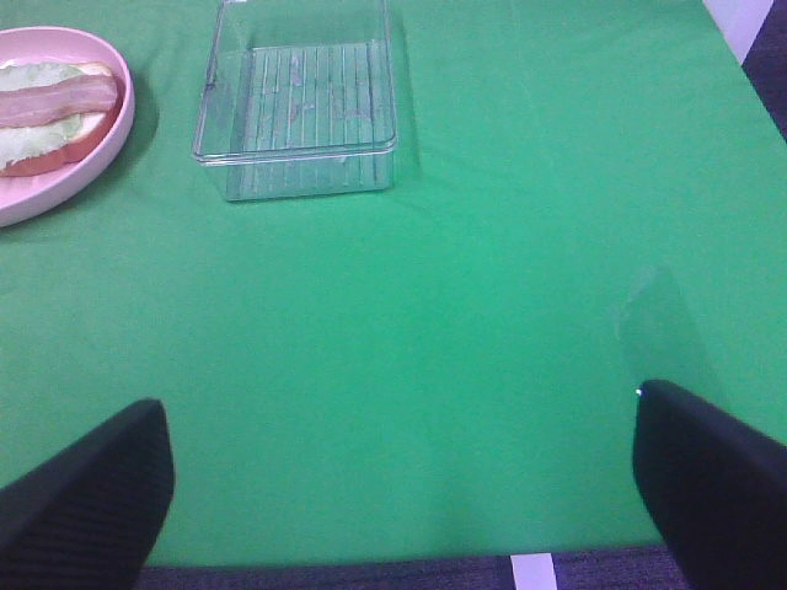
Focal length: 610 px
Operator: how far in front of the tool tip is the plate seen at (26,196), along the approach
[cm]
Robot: 29.9 centimeters
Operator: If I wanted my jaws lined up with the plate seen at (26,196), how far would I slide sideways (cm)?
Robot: left 23.3 centimeters
